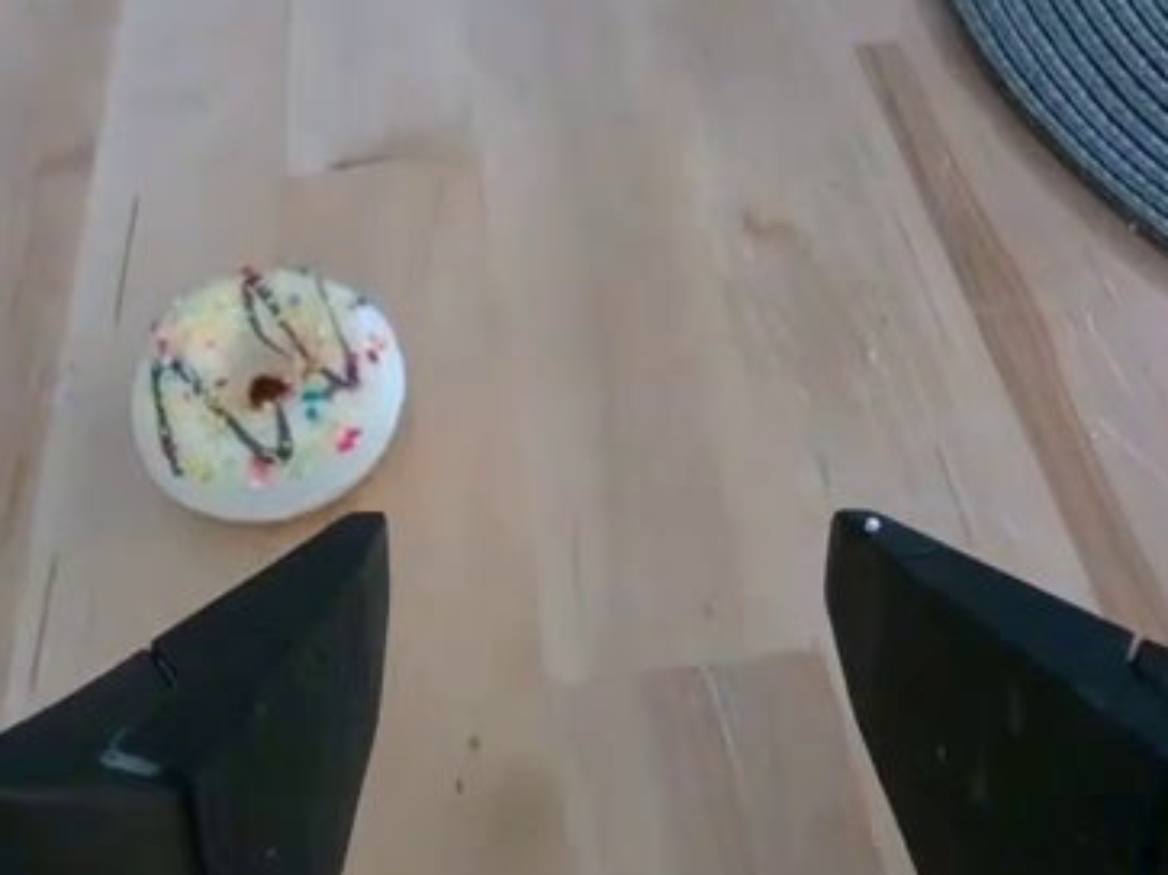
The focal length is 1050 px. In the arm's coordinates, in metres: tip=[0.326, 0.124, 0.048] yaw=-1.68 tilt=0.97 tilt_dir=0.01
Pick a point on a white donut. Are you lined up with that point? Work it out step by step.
White donut: pixel (271, 390)
Spot straight below the gripper: (668, 738)
Offset right in the image ~ -0.062 m
Offset up in the image ~ 0.056 m
Image right, in the arm's axes = (cos(yaw), sin(yaw)) = (cos(-1.68), sin(-1.68)) = (-0.109, -0.994)
Image up, in the arm's axes = (-sin(yaw), cos(yaw)) = (0.994, -0.109)
Move = offset right * image right + offset up * image up = -0.062 * (-0.109, -0.994) + 0.056 * (0.994, -0.109) = (0.062, 0.056) m
Goal = tip + move = (0.326, 0.124) + (0.062, 0.056) = (0.388, 0.180) m
Length of the move = sqrt(0.062**2 + 0.056**2) = 0.084 m
Lined up (within 0.02 m)? 0.084 >= 0.02, so no
